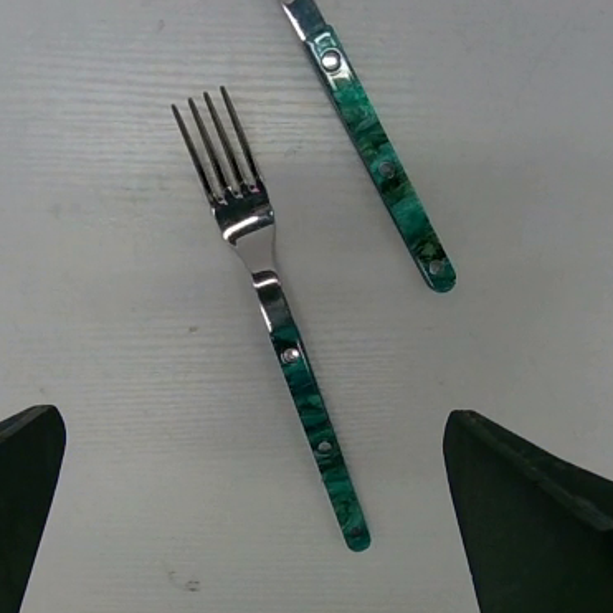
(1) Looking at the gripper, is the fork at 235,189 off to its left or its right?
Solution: Left.
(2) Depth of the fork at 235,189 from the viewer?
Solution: 26.4 centimetres.
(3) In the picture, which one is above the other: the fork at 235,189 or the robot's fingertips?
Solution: The fork at 235,189.
